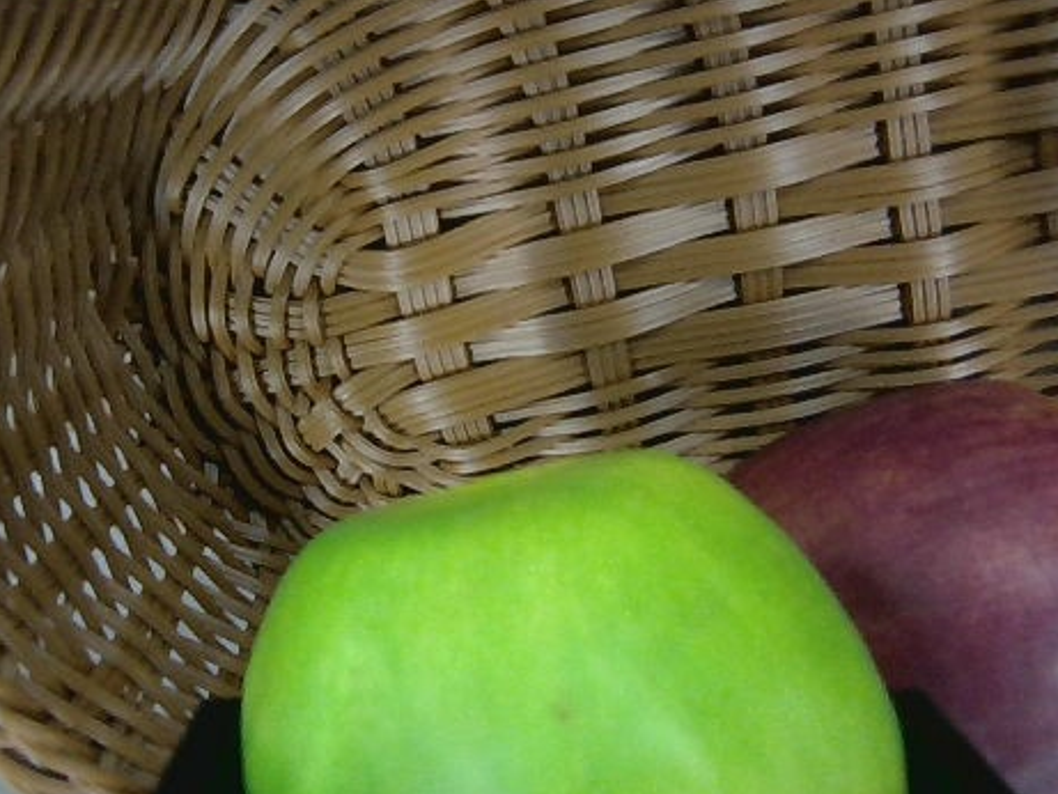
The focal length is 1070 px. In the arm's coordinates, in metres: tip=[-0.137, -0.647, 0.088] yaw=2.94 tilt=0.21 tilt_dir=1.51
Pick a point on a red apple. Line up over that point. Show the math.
Red apple: at (965, 517)
Spot straight below the gripper: (521, 503)
Offset right in the picture: about 0.067 m
Offset up in the picture: about 0.024 m
Picture right, in the arm's axes = (cos(yaw), sin(yaw)) = (cos(2.94), sin(2.94)) = (-0.980, 0.200)
Picture up, in the arm's axes = (-sin(yaw), cos(yaw)) = (-0.200, -0.980)
Move = offset right * picture right + offset up * picture up = 0.067 * (-0.980, 0.200) + 0.024 * (-0.200, -0.980) = (-0.070, -0.010) m
Target = tip + move = (-0.137, -0.647) + (-0.070, -0.010) = (-0.207, -0.657) m
Length of the move = sqrt((-0.070)^2 + (-0.010)^2) = 0.071 m
Already lined up (within 0.02 m)? 0.071 >= 0.02, so no
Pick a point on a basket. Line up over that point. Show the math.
Basket: at (271, 166)
Spot straight below the gripper: (521, 503)
Offset right in the picture: about -0.047 m
Offset up in the picture: about 0.074 m
Picture right, in the arm's axes = (cos(yaw), sin(yaw)) = (cos(2.94), sin(2.94)) = (-0.980, 0.200)
Picture up, in the arm's axes = (-sin(yaw), cos(yaw)) = (-0.200, -0.980)
Move = offset right * picture right + offset up * picture up = -0.047 * (-0.980, 0.200) + 0.074 * (-0.200, -0.980) = (0.031, -0.082) m
Target = tip + move = (-0.137, -0.647) + (0.031, -0.082) = (-0.106, -0.729) m
Length of the move = sqrt(0.031^2 + (-0.082)^2) = 0.088 m
Already lined up (within 0.02 m)? 0.088 >= 0.02, so no
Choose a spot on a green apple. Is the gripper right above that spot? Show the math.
Green apple: at (572, 673)
Spot straight below the gripper: (521, 503)
Offset right in the picture: about -0.001 m
Offset up in the picture: about 0.031 m (as if seen from straight overhead; perspective puts the point's pixel below the landing spot)
Picture right, in the arm's axes = (cos(yaw), sin(yaw)) = (cos(2.94), sin(2.94)) = (-0.980, 0.200)
Picture up, in the arm's axes = (-sin(yaw), cos(yaw)) = (-0.200, -0.980)
Move = offset right * picture right + offset up * picture up = -0.001 * (-0.980, 0.200) + 0.031 * (-0.200, -0.980) = (-0.005, -0.031) m
Target = tip + move = (-0.137, -0.647) + (-0.005, -0.031) = (-0.142, -0.678) m
Length of the move = sqrt((-0.005)^2 + (-0.031)^2) = 0.031 m
Lined up (within 0.02 m)? 0.031 >= 0.02, so no
